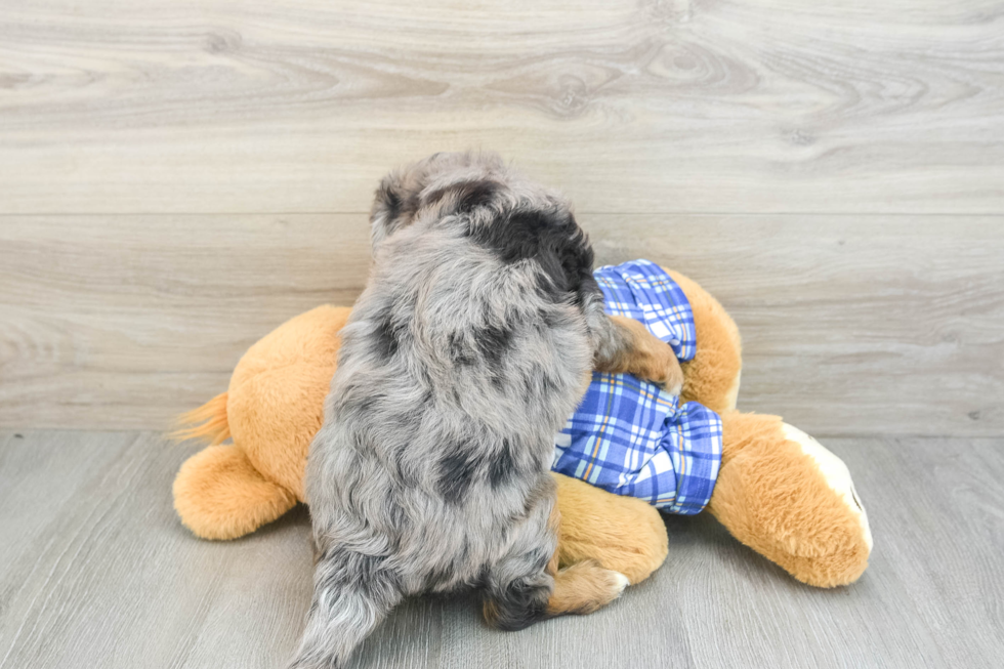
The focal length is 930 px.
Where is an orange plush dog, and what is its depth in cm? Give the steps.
Location: (594, 523)
Edges: (184, 420), (855, 497)
Size in the image = √((855 - 184)² + (497 - 420)²) = 675 px
Real size ≈ 39.0 cm
Depth = focal length · real size / size in the image = 930 · 39.0 / 675 = 53.7 cm
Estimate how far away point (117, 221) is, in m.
0.616
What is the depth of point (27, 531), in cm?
57.1
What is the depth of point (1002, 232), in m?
0.602
